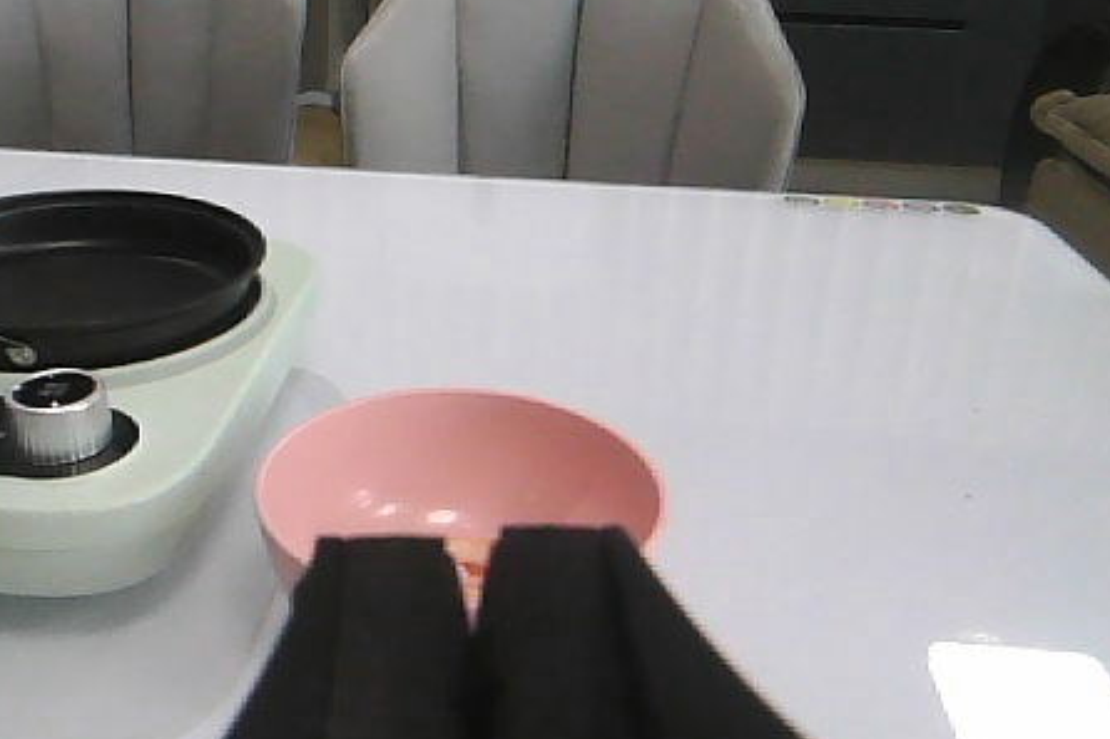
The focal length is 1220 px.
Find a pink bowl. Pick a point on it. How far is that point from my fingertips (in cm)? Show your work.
Where the fingertips would meet: at (475, 626), depth ≈ 11.7 cm
Pink bowl: at (459, 466), depth ≈ 44.1 cm
Ahead = object depth - fingertip depth = 44.1 - 11.7 = 32.4 cm
Right of the fingertips ≈ 0.2 cm
Down from the fingertips ≈ 3.2 cm
Distance = √(ahead² + right² + down²) = √(32.4² + 0.2² + 3.2²) = 32.6 cm
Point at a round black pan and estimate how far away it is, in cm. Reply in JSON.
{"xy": [98, 279], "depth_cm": 55.0}
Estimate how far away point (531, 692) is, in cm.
8.4
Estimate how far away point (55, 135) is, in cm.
176.2
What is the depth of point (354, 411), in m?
0.43
